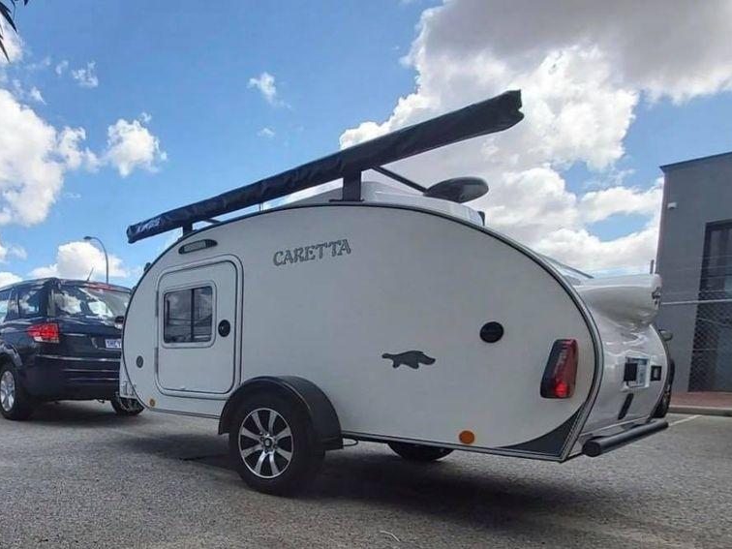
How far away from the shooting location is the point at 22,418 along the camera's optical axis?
255 inches

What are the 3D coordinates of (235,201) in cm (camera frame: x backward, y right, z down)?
(-486, -118, -66)

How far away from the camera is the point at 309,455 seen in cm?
367

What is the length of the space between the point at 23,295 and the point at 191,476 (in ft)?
13.6

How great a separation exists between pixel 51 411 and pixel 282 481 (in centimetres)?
542

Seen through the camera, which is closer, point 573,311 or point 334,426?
point 573,311

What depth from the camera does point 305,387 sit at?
3.88 metres

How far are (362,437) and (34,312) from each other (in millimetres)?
4954

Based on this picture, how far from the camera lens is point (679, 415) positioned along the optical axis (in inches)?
370

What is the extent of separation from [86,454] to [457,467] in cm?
343

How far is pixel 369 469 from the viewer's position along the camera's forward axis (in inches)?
192

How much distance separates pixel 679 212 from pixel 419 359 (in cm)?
1229

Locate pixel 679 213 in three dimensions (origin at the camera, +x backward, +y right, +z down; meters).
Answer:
(-13.36, 7.45, -1.46)

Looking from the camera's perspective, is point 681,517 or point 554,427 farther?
point 681,517

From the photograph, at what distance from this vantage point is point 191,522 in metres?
3.24

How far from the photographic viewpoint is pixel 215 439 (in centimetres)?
609

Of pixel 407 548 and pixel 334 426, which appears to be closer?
pixel 407 548

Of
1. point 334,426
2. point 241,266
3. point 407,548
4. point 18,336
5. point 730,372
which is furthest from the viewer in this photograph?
point 730,372

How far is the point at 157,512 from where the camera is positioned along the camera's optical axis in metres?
3.38

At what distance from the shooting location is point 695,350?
12.2 m

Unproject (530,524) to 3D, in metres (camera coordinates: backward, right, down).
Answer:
(-3.54, 1.05, 1.60)

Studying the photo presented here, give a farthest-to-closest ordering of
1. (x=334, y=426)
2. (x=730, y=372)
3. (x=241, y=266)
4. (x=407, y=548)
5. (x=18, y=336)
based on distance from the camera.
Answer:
(x=730, y=372), (x=18, y=336), (x=241, y=266), (x=334, y=426), (x=407, y=548)

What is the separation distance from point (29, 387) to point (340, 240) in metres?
4.67
